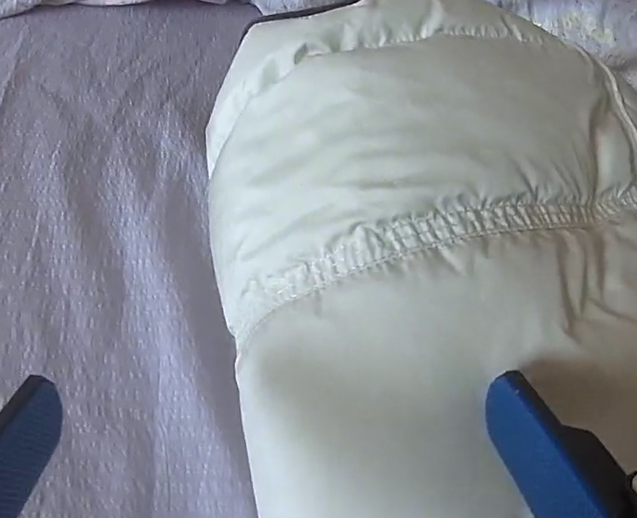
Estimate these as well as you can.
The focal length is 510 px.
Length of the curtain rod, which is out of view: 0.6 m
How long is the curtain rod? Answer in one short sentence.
The curtain rod is 0.6 m long.
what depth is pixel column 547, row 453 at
Approx. 3.1 inches
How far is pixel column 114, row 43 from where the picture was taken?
Approx. 10.9 inches
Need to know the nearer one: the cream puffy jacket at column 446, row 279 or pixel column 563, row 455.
Pixel column 563, row 455
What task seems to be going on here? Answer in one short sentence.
The gripper seems to be getting ready to handle or fold a padded garment laid on a bed.
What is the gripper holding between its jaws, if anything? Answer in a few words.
Nothing, the jaws are open
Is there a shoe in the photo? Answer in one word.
No
